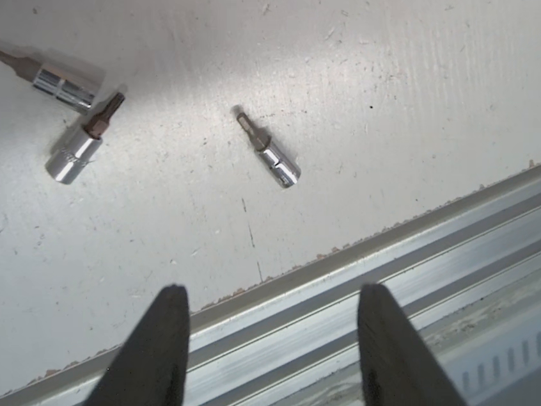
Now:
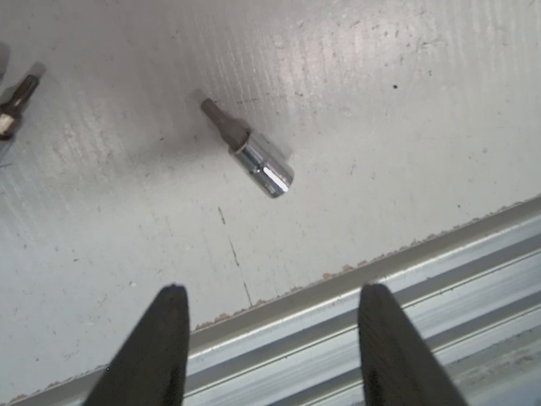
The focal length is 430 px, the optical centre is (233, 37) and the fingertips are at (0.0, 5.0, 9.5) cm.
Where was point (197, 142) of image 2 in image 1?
[230, 146]
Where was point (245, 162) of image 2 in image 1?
[265, 162]
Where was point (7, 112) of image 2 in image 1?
[102, 119]
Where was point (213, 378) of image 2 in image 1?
[229, 346]
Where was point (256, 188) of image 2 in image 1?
[271, 183]
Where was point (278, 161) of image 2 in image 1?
[290, 161]
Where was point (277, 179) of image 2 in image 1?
[289, 174]
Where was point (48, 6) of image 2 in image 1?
[134, 43]
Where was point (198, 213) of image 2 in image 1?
[227, 203]
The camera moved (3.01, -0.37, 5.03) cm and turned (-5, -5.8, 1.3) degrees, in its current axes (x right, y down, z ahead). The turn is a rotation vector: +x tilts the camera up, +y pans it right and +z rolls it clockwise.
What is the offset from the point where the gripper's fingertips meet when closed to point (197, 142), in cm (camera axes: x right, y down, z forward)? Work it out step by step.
Match in image 1: (230, 146)
Lens distortion: small
With the camera's turn undone = (230, 146) rotated by (5, 5.8, -1.3) degrees = (275, 107)
Shift in x = 275 - 197 = 78 px
Pixels from centre = 275 - 233 = 42 px
Depth = (focal length · move right - pixels from centre · move ahead) / shift = (430 · 3.01 - 42 · 5.03) / 78 = (1294.3 - 211.26) / 78 = 1083.04 / 78 = 13.9 cm
Right of the camera ≈ -1.2 cm
Down from the camera ≈ 3.1 cm
Offset = (right, down, depth) - fingertips = (-1.2, 3.1, 13.9) - (0.0, 5.0, 9.5) = (-1.2, -1.9, 4.4) cm
If I closed now, would that point be between the fingertips? no
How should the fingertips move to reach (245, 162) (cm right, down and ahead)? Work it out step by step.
Match in image 1: (265, 162)
Lens distortion: small
With the camera's turn undone = (265, 162) rotated by (5, 5.8, -1.3) degrees = (311, 122)
Shift in x = 311 - 245 = 66 px
Pixels from centre = 311 - 233 = 78 px
Depth = (focal length · move right - pixels from centre · move ahead) / shift = (430 · 3.01 - 78 · 5.03) / 66 = (1294.3 - 392.34) / 66 = 901.96 / 66 = 13.7 cm
Right of the camera ≈ 0.4 cm
Down from the camera ≈ 3.7 cm
Offset = (right, down, depth) - fingertips = (0.4, 3.7, 13.7) - (0.0, 5.0, 9.5) = (0.4, -1.3, 4.2) cm
If I closed now, would that point be between the fingertips? no
